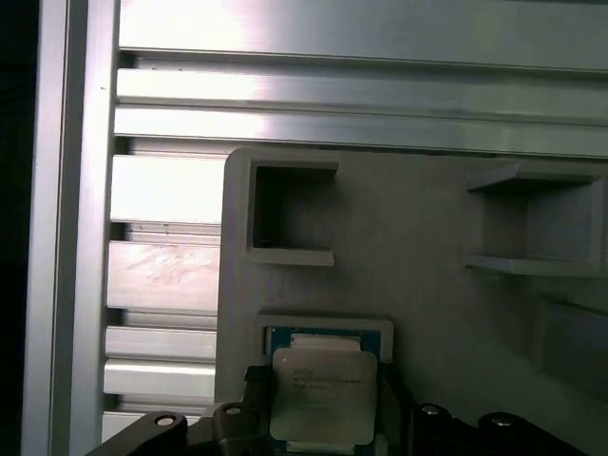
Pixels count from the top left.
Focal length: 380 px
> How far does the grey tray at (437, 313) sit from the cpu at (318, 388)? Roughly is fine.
Approx. 6 centimetres.
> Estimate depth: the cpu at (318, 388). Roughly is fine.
Approx. 15 centimetres.
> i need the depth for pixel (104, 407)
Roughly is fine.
Approx. 18 centimetres.
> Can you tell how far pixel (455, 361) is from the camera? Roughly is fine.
Approx. 17 centimetres.
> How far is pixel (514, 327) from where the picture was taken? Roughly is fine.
Approx. 17 centimetres.
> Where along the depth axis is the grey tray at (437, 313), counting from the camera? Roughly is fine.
Approx. 17 centimetres.
